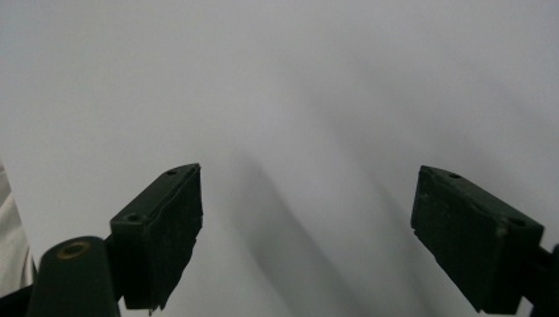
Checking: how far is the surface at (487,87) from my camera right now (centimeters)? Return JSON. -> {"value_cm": 12.0}
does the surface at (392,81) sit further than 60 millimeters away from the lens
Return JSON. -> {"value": true}
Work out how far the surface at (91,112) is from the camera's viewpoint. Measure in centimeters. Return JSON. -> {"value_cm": 15.9}
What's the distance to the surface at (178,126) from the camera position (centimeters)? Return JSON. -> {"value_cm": 14.5}
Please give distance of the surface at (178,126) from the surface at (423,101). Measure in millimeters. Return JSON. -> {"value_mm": 116}
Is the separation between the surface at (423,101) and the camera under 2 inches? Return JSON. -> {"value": false}
